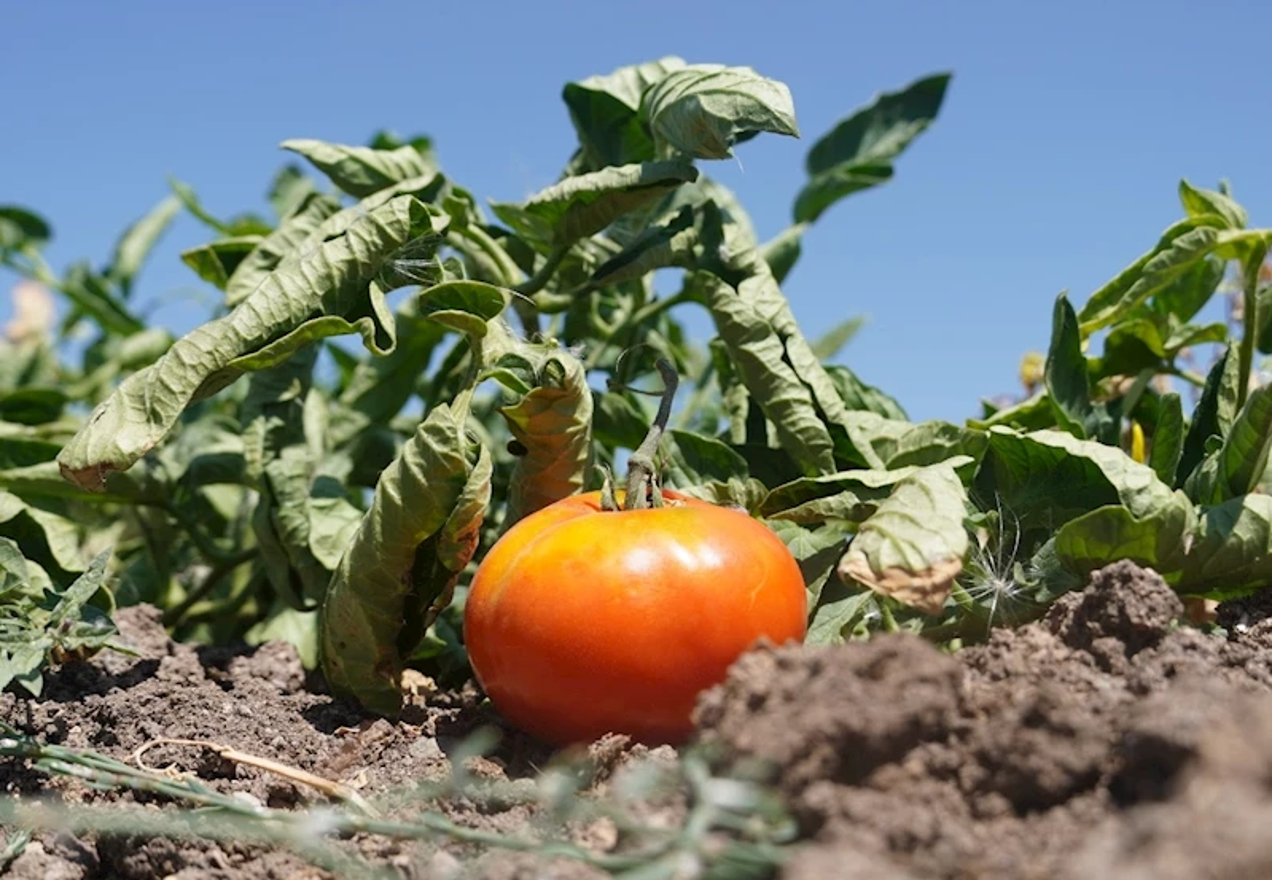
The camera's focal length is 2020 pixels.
Any idea how wide the ripe tomato located at (626,615) is? Use cm.

~7 cm.

Length of the green leaf located at (245,339) (longest side)? Use cm.

~11 cm.

Estimate the camera's range to the ripe tomato located at (626,615). Use cm.

~43 cm.

